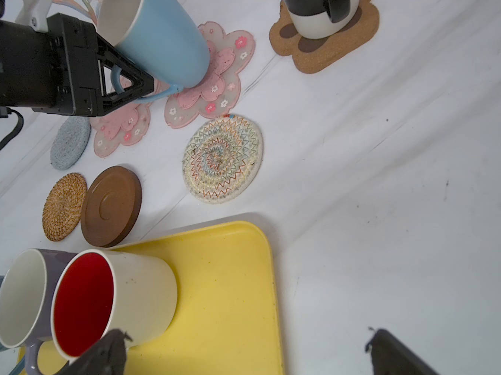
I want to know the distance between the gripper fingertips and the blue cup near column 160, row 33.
Distance is 26.8 cm.
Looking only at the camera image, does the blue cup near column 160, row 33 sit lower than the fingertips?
No.
